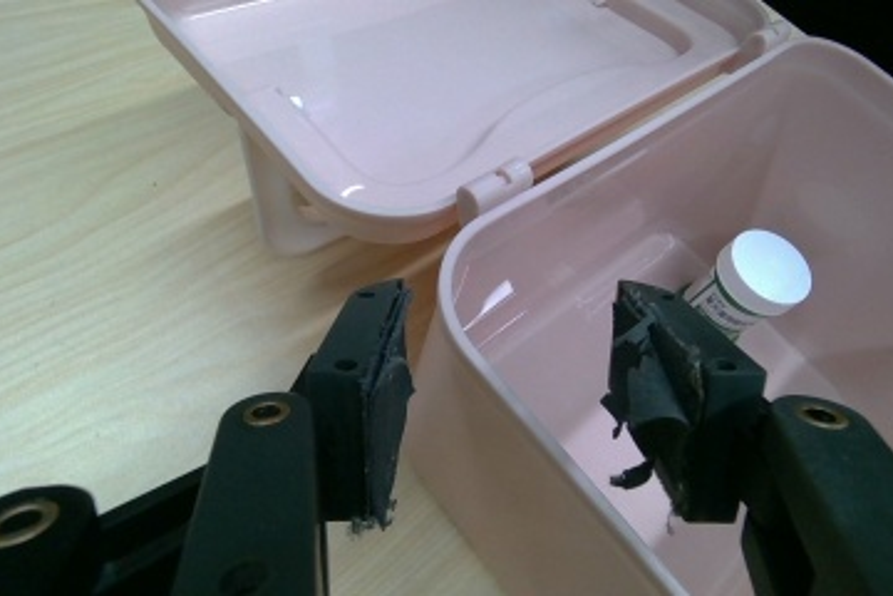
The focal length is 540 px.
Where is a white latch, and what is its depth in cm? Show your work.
Pixel: (504, 182)
Edge pixels: (456, 209), (530, 167)
Size in the image = √((530 − 456)² + (209 − 167)²) = 85 px
Real size ≈ 2.1 cm
Depth = focal length × real size / size in the image = 540 × 2.1 / 85 = 13.3 cm
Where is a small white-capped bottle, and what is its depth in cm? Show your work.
Pixel: (757, 281)
Edge pixels: (719, 252), (781, 314)
Size in the image = √((781 − 719)² + (314 − 252)²) = 88 px
Real size ≈ 3.8 cm
Depth = focal length × real size / size in the image = 540 × 3.8 / 88 = 23.3 cm
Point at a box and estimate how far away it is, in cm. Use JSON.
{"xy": [799, 150], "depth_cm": 24.3}
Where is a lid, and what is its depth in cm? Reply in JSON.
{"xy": [390, 93], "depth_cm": 19.6}
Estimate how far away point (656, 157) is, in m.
0.192
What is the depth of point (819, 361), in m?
0.287
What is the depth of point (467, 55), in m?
0.218
